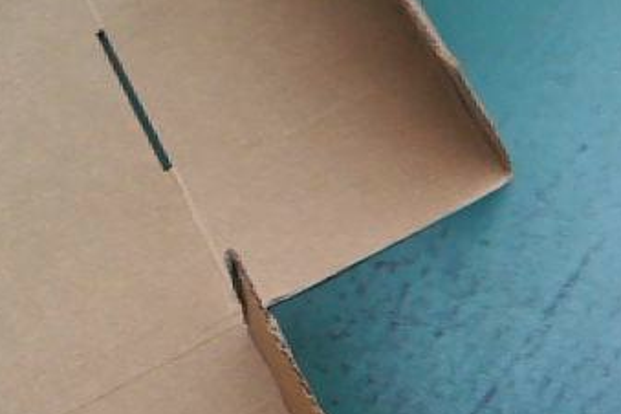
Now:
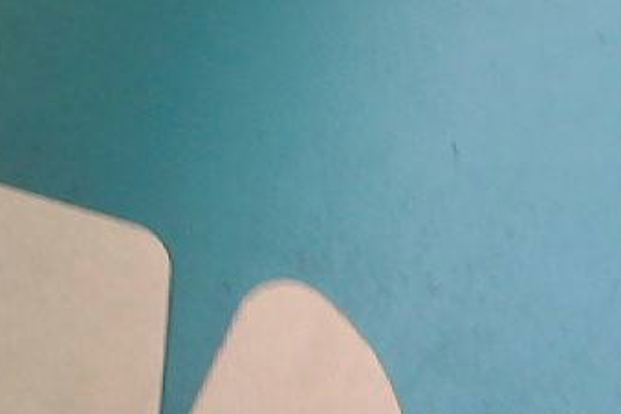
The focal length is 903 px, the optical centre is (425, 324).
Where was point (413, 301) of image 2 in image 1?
out of view
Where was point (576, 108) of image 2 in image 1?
out of view
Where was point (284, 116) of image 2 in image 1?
out of view
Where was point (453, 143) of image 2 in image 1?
out of view
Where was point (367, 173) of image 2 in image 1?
out of view
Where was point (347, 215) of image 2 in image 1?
out of view
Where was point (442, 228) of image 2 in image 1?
out of view
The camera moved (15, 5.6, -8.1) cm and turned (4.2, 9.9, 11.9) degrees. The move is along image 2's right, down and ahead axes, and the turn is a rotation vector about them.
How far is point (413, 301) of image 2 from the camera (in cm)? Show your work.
In image 1: out of view, so can't triangulate
Depth ~ 38.7 cm
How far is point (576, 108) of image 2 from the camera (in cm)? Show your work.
In image 1: out of view, so can't triangulate
Depth ~ 41.3 cm
